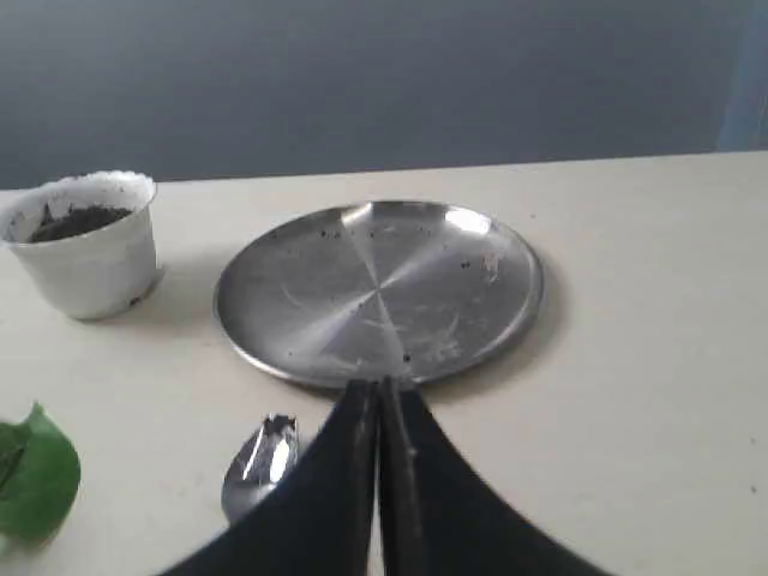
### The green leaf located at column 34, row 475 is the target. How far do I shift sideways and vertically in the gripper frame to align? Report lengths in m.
left: 0.195 meters, then down: 0.160 meters

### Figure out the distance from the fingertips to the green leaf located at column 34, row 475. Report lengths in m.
0.307 meters

